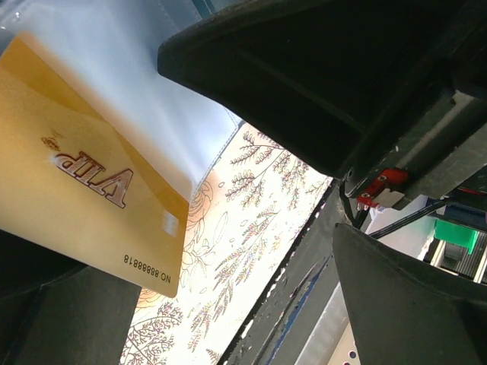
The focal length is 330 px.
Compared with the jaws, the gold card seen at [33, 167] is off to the left.
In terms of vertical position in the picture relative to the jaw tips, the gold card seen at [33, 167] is further up.
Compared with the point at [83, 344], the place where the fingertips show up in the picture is higher.
